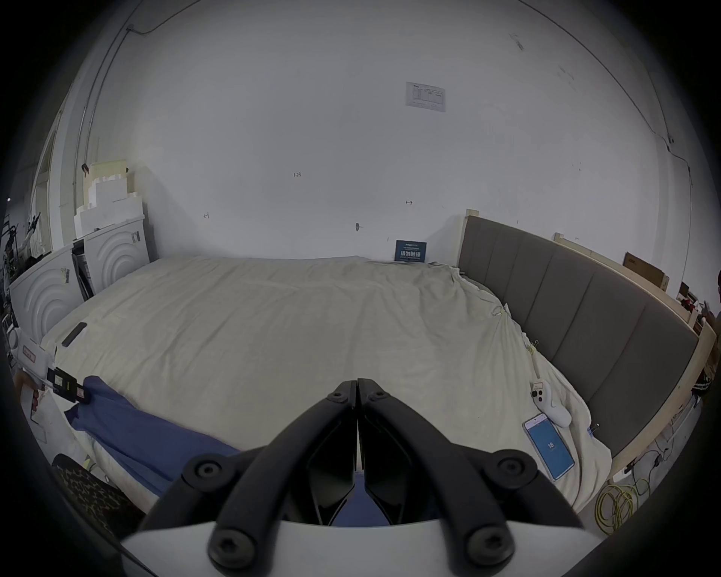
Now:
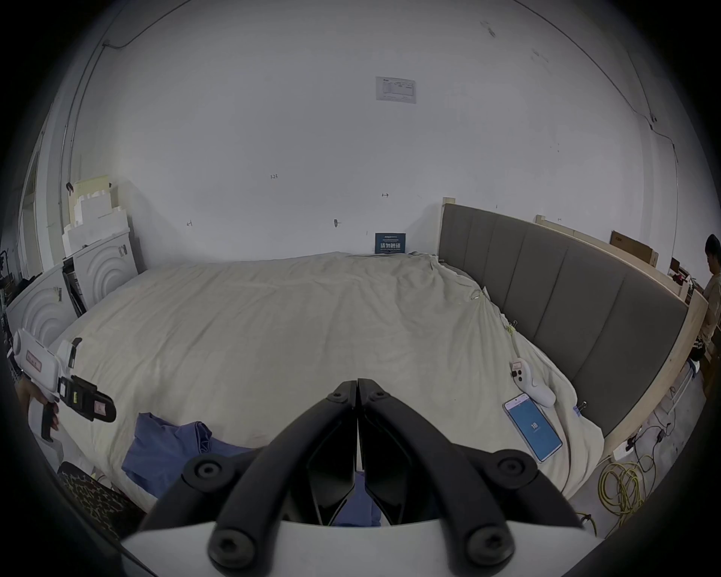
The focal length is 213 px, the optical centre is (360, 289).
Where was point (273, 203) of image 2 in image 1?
[295, 202]
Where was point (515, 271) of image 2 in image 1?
[539, 291]
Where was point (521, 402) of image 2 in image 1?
[539, 422]
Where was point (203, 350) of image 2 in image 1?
[217, 350]
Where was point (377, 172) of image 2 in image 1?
[402, 179]
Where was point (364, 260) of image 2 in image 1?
[384, 266]
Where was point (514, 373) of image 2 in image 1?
[534, 393]
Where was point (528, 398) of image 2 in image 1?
[546, 418]
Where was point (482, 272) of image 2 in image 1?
[504, 289]
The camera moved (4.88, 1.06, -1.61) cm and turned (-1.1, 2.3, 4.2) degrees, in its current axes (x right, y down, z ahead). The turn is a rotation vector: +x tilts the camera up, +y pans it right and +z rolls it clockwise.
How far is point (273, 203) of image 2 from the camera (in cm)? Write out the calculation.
In image 1: (295, 202)
Lens distortion: too large to triangulate
Depth: about 107.0 cm
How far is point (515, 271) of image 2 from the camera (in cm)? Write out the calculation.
In image 1: (539, 291)
Lens distortion: too large to triangulate
Depth: about 51.3 cm
